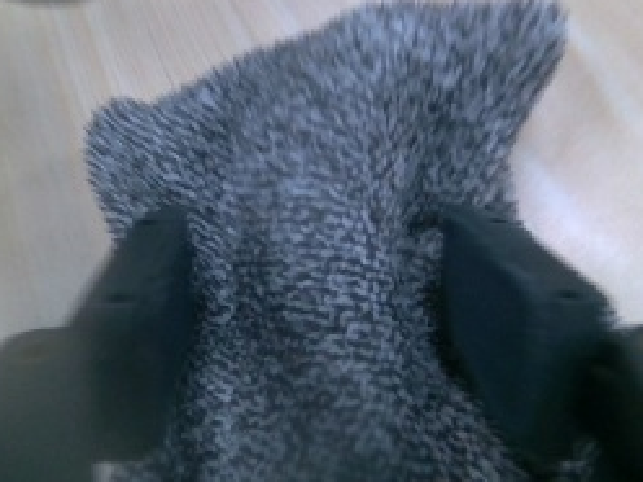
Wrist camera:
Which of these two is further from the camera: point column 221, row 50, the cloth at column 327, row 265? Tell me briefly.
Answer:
That would be point column 221, row 50.
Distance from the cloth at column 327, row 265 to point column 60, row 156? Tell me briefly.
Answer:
That's roughly 10.8 cm.
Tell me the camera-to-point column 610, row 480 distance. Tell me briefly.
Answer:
Point column 610, row 480 sits about 6.5 cm away.
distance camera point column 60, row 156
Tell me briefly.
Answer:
About 15.7 cm from the camera.
